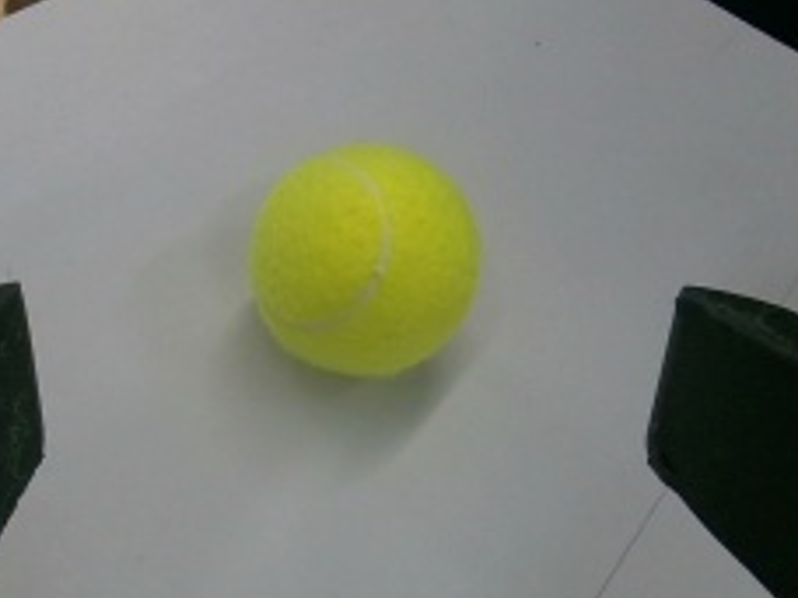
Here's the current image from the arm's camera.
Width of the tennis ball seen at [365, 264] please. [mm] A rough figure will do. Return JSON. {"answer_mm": 62}
